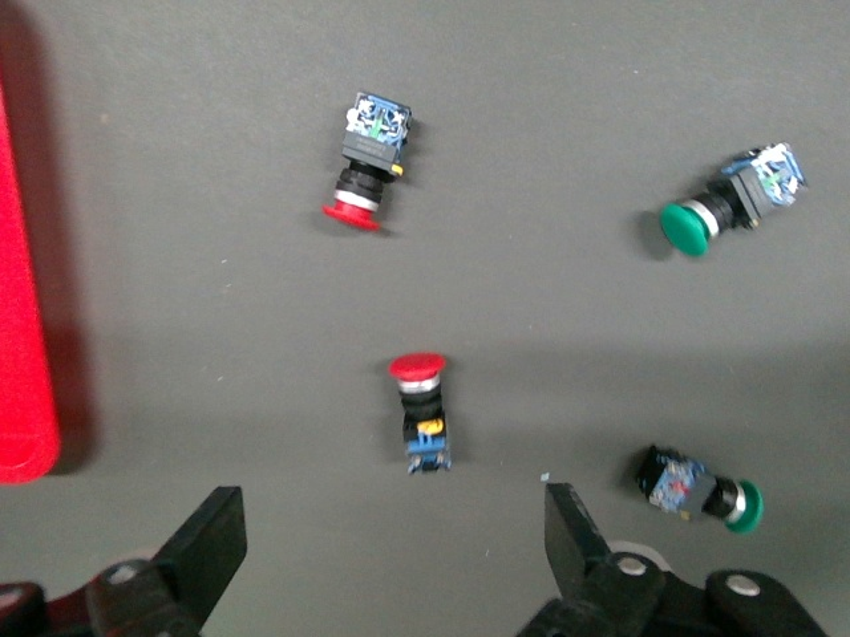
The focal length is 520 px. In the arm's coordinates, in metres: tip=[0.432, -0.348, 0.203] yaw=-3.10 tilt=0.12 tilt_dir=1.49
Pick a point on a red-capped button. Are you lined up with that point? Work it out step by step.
Red-capped button: at (420, 365)
Spot straight below the gripper: (418, 354)
Gap right in the image ~ 0.002 m
Gap up in the image ~ -0.005 m
Image right, in the arm's axes = (cos(yaw), sin(yaw)) = (cos(-3.10), sin(-3.10)) = (-0.999, -0.042)
Image up, in the arm's axes = (-sin(yaw), cos(yaw)) = (0.042, -0.999)
Move = gap right * image right + gap up * image up = 0.002 * (-0.999, -0.042) + (-0.005) * (0.042, -0.999) = (-0.002, 0.005) m
Target = tip + move = (0.432, -0.348) + (-0.002, 0.005) = (0.430, -0.343) m
Length of the move = sqrt((-0.002)**2 + 0.005**2) = 0.005 m
Lined up (within 0.02 m)? 0.005 < 0.02, so yes
